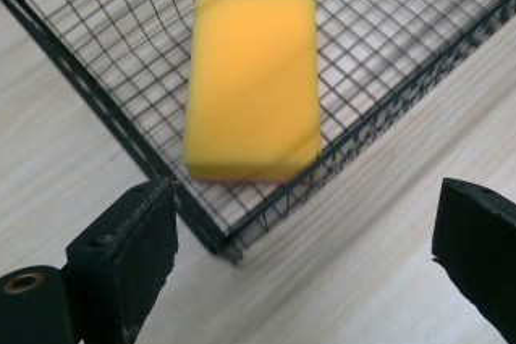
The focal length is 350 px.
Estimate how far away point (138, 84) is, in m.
0.22
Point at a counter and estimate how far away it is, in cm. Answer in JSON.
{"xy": [21, 142], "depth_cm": 21.3}
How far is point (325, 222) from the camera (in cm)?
19.6
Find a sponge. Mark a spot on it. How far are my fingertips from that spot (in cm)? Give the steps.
Where the fingertips would meet: at (305, 197), depth ~ 11.4 cm
Sponge: at (254, 81), depth ~ 18.5 cm
Forward = object depth - fingertip depth = 18.5 - 11.4 = 7.1 cm
Right of the fingertips ~ -2.0 cm
Down from the fingertips ~ -5.7 cm
Distance = sqrt(forward**2 + right**2 + down**2) = sqrt(7.1**2 + (-2.0)**2 + (-5.7)**2) = 9.3 cm
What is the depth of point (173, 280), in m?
0.19
